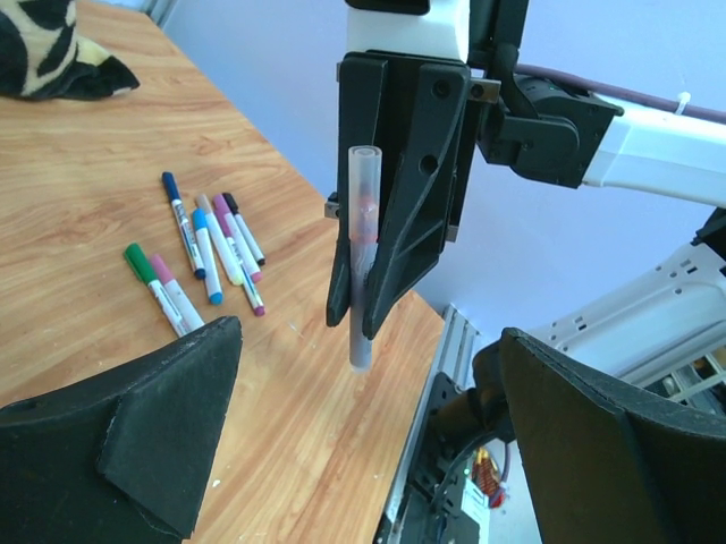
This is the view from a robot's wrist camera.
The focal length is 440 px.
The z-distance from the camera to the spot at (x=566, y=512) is 95 mm.
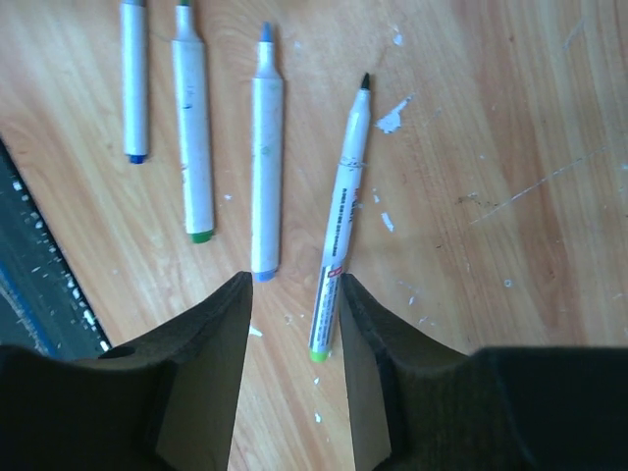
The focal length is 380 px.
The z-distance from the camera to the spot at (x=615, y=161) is 128 mm.
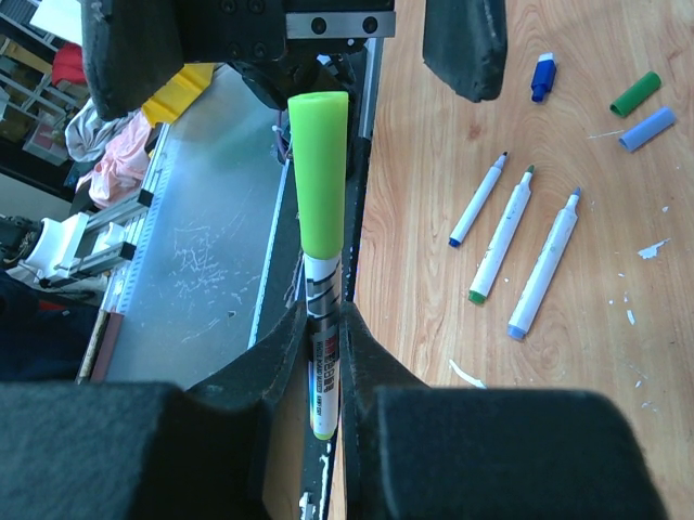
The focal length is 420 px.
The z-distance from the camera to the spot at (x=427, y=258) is 352 mm.
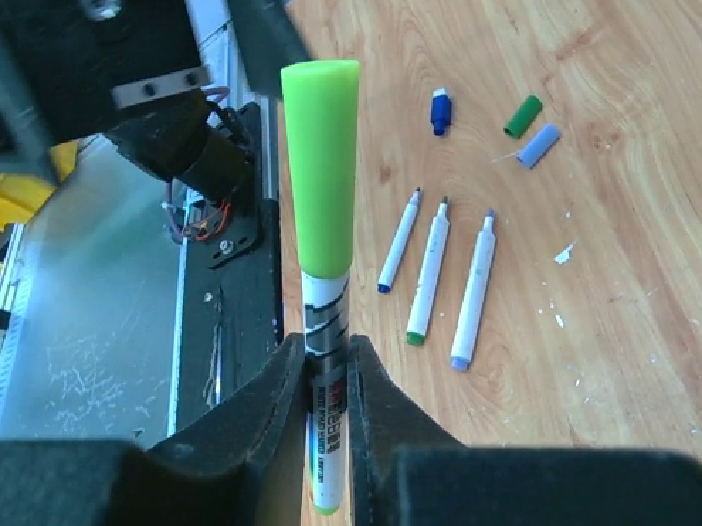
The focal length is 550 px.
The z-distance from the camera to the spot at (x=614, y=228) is 325 mm.
